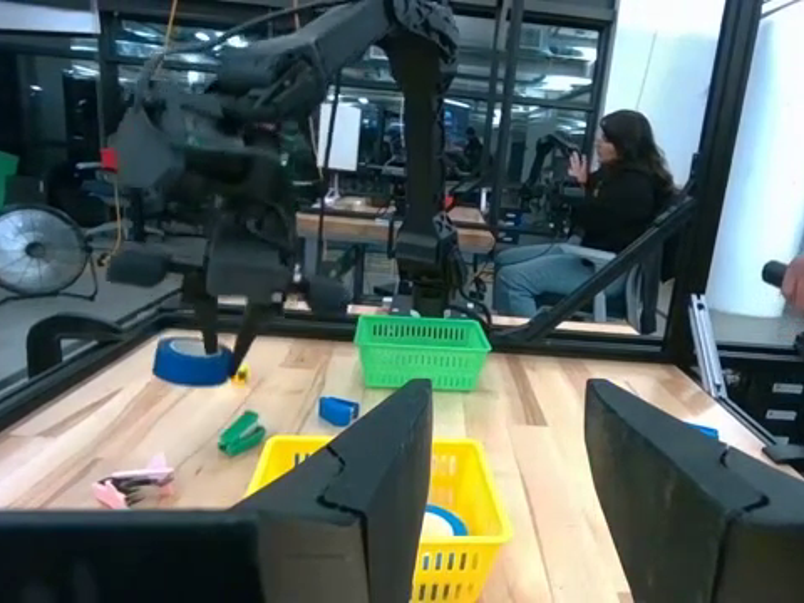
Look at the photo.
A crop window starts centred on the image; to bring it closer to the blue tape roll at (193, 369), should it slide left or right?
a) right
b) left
b
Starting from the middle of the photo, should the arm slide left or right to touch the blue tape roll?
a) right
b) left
b
